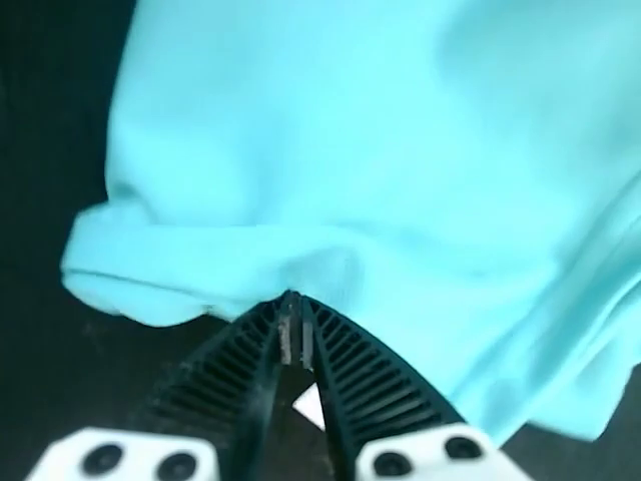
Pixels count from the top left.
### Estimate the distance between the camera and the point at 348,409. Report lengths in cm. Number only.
8.8

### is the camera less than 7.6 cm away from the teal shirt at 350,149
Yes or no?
no

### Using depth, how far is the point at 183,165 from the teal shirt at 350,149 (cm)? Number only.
5.1

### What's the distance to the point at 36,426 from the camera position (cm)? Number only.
17.6

